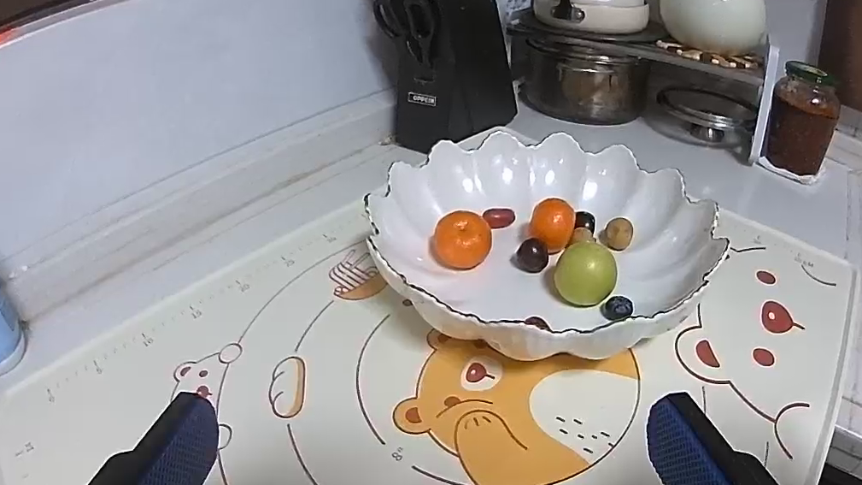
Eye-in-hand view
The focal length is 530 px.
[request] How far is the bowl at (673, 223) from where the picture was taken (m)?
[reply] about 0.429 metres
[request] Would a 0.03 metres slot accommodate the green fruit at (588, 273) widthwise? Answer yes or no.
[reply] no
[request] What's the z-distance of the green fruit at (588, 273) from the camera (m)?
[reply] about 0.371 metres
